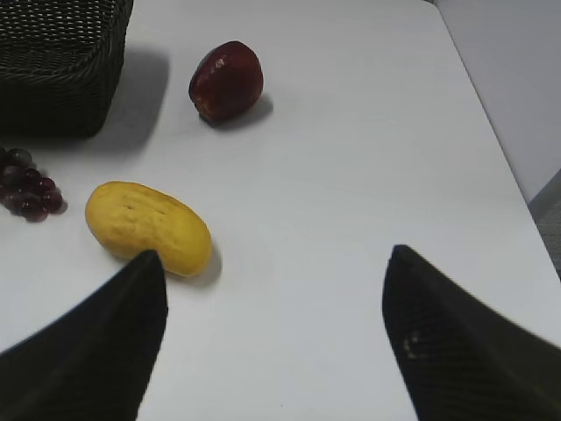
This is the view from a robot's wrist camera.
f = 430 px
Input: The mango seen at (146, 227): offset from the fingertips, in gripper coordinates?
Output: 10.1 cm to the left, 9.2 cm down, 20.3 cm forward.
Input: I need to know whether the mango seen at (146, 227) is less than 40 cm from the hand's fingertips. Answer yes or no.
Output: Yes.
